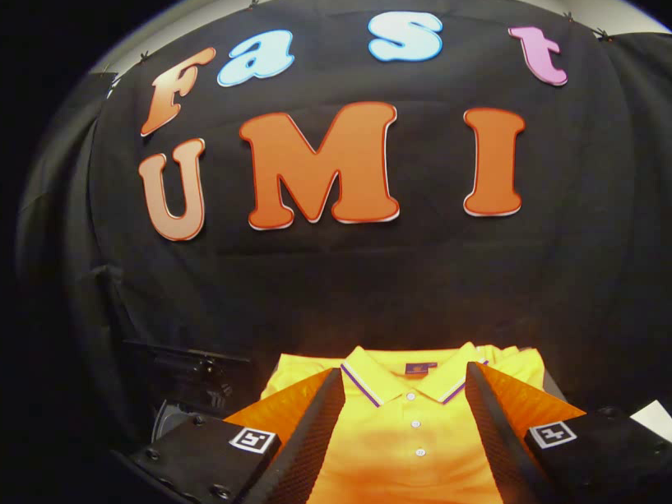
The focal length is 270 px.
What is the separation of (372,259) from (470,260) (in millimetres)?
257

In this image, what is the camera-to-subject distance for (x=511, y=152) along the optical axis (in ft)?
1.742

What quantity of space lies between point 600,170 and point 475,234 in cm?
50.1

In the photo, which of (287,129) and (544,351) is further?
(544,351)

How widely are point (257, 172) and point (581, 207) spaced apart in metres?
0.901

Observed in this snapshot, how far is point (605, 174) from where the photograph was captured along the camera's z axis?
0.473 meters

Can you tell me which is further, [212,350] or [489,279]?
[212,350]

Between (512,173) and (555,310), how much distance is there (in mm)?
534

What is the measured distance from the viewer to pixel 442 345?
2.422 ft

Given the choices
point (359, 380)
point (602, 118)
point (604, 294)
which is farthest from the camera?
point (604, 294)

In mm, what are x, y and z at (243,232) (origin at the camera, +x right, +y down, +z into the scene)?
(-251, -61, 697)

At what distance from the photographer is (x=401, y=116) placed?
0.553 m

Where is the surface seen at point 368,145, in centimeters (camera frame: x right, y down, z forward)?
(6.2, -28.6, 58.3)

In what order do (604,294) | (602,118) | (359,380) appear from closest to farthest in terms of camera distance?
(359,380)
(602,118)
(604,294)

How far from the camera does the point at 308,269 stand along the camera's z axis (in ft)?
2.333

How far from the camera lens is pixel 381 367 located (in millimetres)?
314

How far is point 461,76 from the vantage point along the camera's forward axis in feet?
1.631

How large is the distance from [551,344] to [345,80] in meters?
1.156

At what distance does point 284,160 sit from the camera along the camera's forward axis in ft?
2.024

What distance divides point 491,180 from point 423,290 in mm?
379

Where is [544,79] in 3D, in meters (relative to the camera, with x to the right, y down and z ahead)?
(0.542, -0.607, 0.439)

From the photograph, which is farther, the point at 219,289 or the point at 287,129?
the point at 219,289

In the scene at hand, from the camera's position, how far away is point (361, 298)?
0.721 metres
